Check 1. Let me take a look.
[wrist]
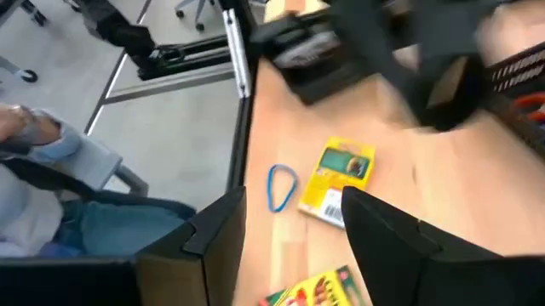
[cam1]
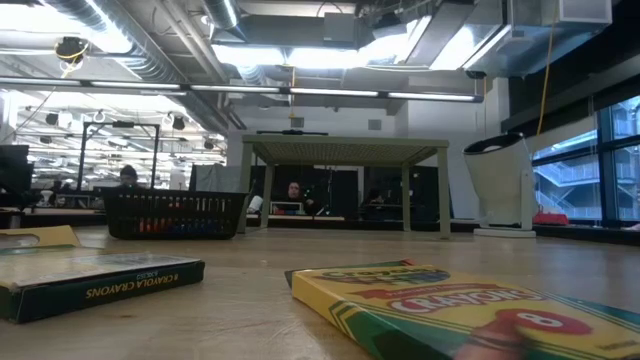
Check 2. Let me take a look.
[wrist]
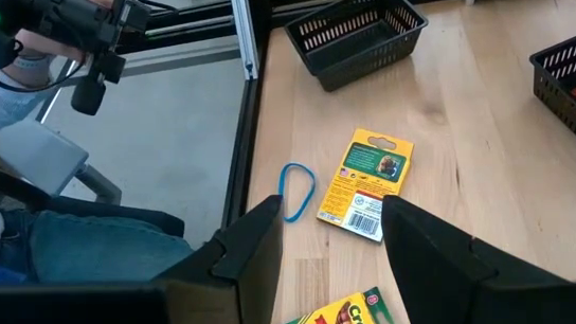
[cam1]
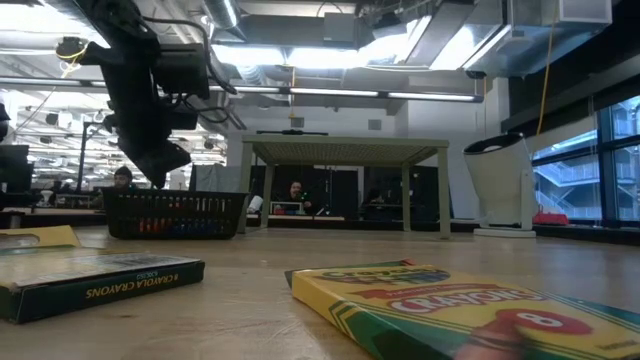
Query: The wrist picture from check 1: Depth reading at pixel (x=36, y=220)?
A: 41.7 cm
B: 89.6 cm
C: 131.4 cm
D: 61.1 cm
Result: D
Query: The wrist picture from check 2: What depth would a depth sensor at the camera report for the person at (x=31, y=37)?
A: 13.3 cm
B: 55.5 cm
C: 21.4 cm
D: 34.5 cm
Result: D
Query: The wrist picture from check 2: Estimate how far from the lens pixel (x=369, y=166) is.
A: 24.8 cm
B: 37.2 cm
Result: B
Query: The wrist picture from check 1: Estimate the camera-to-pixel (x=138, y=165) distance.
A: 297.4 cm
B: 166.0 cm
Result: B
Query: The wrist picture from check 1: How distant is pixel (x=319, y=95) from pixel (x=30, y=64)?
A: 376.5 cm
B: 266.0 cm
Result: A
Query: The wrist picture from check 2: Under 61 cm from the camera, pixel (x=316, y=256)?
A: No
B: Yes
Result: B
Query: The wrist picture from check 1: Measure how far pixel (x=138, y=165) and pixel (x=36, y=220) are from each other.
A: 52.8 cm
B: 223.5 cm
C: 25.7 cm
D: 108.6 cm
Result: D
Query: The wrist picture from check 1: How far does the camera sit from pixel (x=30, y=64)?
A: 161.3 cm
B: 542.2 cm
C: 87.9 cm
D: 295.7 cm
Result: D
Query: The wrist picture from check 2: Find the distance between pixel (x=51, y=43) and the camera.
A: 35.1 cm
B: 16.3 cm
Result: A
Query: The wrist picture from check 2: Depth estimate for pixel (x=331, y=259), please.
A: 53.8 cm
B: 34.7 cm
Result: B
